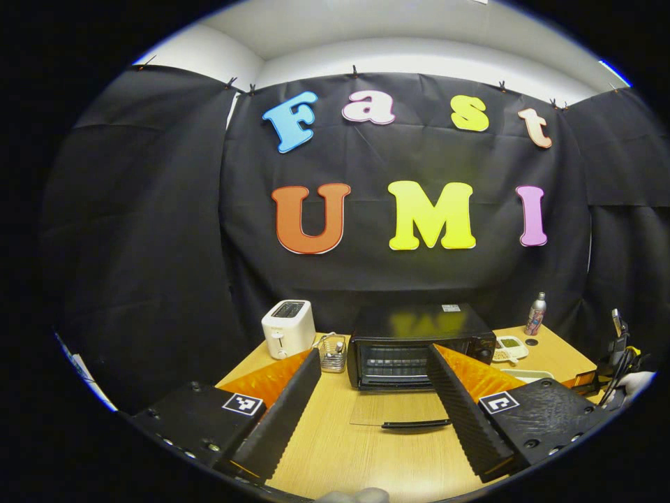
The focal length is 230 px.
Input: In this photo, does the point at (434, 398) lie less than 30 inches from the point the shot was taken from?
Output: Yes.
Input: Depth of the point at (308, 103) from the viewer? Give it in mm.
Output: Approximately 770 millimetres.
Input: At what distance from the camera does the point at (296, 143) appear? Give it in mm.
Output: Approximately 802 millimetres.
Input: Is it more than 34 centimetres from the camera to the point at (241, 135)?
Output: Yes.
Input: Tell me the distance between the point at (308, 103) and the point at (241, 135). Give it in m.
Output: Approximately 0.327 metres.
